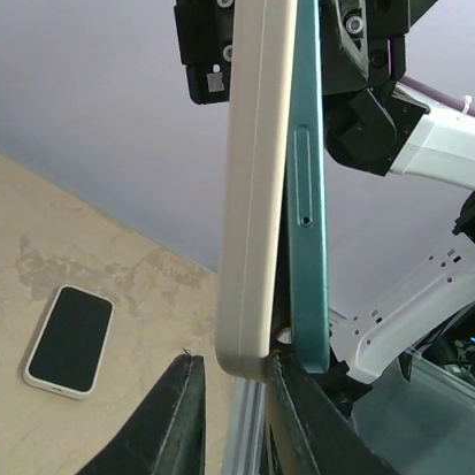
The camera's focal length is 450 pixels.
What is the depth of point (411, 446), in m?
0.699
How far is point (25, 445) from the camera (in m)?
0.417
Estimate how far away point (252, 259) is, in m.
0.087
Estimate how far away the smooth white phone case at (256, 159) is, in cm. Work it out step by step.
True span ≈ 1.1 cm
Endpoints: (228, 158), (284, 161)
Span in the image = √((284 − 228)² + (161 − 158)²) = 56 px
Depth = focal length × true span / span in the image = 450 × 1.1 / 56 = 8.8 cm
